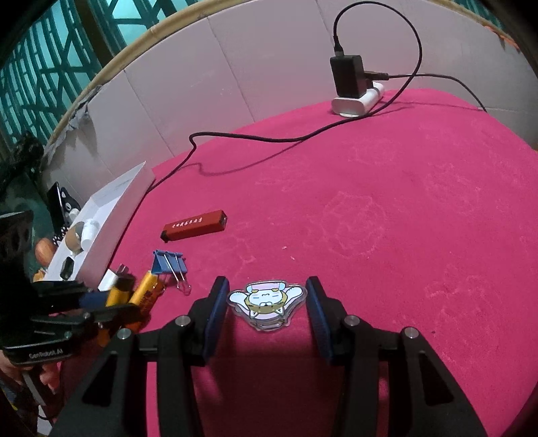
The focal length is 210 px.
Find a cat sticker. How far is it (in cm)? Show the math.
Pixel: (267, 299)
Edges: (230, 306), (301, 306)
Span in the image = 301 − 230 = 71 px
True span ≈ 4.0 cm
Depth = focal length × true span ÷ span in the image = 210 × 4.0 ÷ 71 = 11.8 cm
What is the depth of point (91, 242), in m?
0.257
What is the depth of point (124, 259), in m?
0.228
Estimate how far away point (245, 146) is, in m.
0.304
